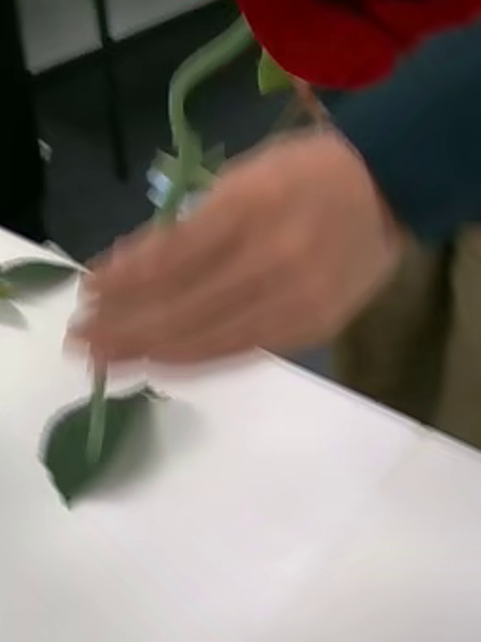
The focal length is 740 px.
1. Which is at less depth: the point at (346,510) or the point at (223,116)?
the point at (346,510)
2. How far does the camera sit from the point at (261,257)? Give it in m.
0.286 metres
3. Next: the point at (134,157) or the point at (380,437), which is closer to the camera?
the point at (380,437)
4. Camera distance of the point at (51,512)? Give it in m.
0.468 metres
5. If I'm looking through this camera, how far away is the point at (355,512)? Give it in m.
0.466 metres
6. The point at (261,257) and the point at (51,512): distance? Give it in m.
0.268 metres
